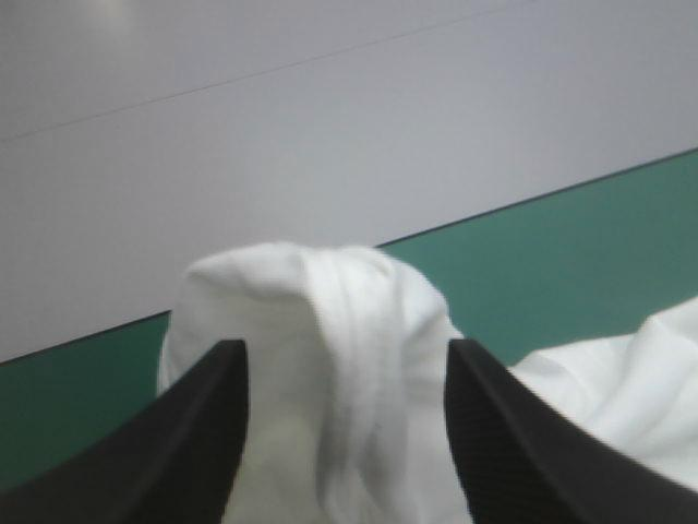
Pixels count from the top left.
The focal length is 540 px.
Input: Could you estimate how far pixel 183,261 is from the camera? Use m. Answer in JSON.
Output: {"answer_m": 0.280}
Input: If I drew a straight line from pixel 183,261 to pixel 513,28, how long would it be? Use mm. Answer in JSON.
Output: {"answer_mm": 288}
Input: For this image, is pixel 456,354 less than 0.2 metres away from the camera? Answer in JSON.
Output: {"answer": true}
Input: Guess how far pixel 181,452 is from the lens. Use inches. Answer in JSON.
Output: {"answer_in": 3.0}
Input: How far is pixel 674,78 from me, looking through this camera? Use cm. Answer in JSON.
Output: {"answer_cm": 33.5}
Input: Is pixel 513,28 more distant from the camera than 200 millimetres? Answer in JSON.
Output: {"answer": true}
